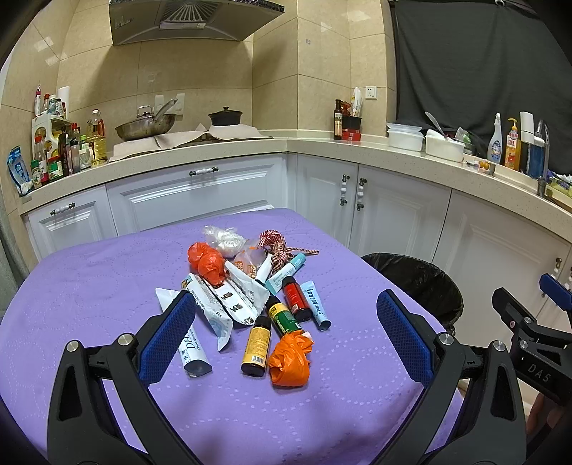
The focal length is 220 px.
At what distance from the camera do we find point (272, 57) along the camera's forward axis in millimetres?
1040

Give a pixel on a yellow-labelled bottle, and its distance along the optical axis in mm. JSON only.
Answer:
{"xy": [256, 345], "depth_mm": 197}

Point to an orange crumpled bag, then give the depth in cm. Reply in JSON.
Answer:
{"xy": [290, 360], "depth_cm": 16.5}

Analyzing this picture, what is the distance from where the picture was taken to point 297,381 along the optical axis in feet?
0.535

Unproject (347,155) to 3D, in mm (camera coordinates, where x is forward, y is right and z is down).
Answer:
(725, 213, -267)

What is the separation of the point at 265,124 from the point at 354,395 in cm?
140.5

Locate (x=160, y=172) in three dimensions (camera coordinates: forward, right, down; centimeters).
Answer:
(69.3, -46.3, -21.7)

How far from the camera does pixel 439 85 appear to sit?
77.3cm

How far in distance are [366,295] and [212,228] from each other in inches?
11.02

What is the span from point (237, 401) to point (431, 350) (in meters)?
0.179

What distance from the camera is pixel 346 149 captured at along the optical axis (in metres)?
0.716

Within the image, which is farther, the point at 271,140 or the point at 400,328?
the point at 271,140

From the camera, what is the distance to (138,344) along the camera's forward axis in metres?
0.063

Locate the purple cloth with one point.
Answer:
(89, 286)

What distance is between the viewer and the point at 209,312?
0.220m

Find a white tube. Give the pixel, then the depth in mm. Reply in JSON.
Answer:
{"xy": [193, 349], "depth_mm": 179}

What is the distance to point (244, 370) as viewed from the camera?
7.07 inches

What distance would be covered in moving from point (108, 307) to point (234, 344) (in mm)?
215

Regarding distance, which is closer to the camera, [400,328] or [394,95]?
[400,328]

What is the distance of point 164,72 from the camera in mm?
911

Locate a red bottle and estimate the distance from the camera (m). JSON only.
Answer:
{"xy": [295, 298], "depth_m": 0.263}

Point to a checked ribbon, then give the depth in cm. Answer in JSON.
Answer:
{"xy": [277, 245], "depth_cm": 36.3}

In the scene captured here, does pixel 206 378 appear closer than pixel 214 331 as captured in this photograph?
Yes
